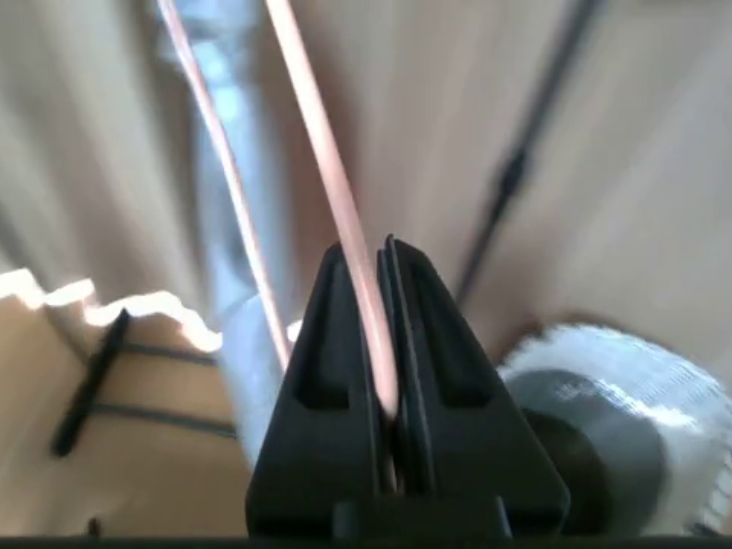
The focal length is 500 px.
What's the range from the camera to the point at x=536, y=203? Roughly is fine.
about 0.83 metres

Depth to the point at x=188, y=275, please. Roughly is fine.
about 1.01 metres

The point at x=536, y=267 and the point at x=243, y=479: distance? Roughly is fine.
about 0.76 metres

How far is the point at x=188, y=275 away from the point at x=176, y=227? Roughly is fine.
about 0.15 metres

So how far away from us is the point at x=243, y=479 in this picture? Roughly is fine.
about 1.06 metres

